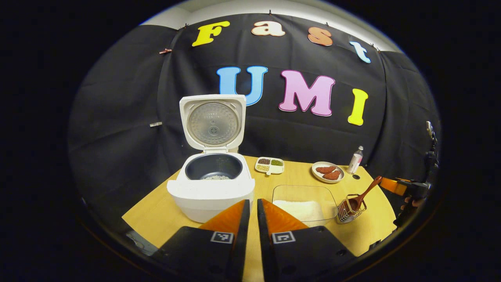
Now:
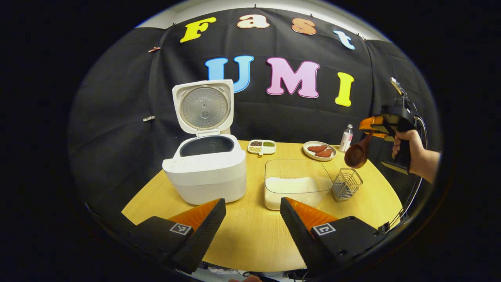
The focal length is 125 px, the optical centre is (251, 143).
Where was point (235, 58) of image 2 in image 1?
[248, 69]
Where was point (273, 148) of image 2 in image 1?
[280, 168]
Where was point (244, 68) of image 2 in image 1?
[257, 80]
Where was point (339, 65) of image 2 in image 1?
[354, 80]
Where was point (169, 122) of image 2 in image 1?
[176, 130]
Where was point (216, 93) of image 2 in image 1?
[226, 110]
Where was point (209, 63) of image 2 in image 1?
[221, 72]
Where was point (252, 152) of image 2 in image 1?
[259, 171]
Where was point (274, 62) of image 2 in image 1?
[289, 76]
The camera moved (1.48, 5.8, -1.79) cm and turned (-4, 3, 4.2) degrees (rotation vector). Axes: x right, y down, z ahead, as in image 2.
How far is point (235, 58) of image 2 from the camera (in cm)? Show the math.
Same point in image 1: (248, 69)
Lens distortion: too large to triangulate
Estimated depth ≈ 63.0 cm
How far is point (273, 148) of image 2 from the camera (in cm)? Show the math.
Same point in image 1: (280, 168)
Lens distortion: small
With the camera's turn undone = (280, 168) rotated by (4, -3, -4.2) degrees = (274, 157)
Parallax in y = 157 - 148 = 9 px, too small to triangulate
Estimated depth ≈ 68.1 cm
